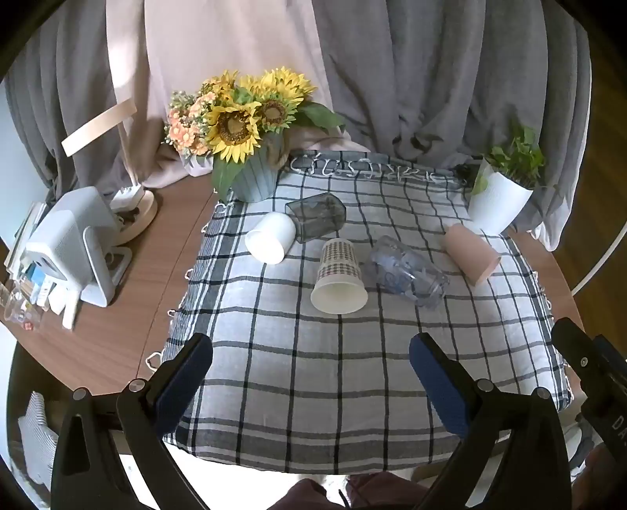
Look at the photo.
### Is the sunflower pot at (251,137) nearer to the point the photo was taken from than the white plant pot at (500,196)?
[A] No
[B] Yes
[B] Yes

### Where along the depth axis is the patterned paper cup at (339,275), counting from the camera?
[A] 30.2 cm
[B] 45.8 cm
[A] 30.2 cm

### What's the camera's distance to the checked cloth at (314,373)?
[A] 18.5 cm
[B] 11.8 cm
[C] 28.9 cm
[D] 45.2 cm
[C] 28.9 cm

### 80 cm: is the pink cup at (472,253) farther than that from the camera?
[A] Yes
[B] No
[B] No

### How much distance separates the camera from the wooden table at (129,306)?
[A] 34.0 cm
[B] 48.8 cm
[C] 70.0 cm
[A] 34.0 cm

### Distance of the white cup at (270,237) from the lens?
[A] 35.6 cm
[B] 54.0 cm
[A] 35.6 cm

